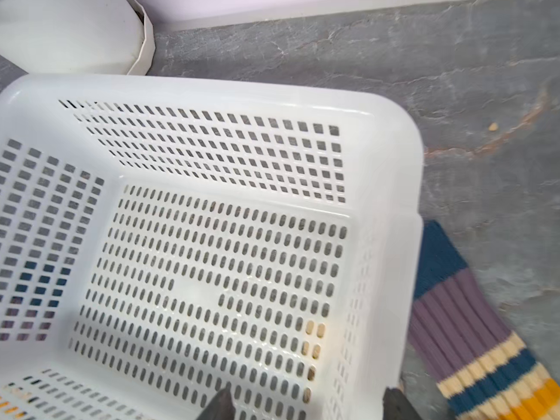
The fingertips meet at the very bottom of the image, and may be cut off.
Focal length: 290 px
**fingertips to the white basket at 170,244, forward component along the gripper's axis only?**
191mm

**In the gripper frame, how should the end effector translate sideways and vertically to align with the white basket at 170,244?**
135mm to the left, then 40mm down

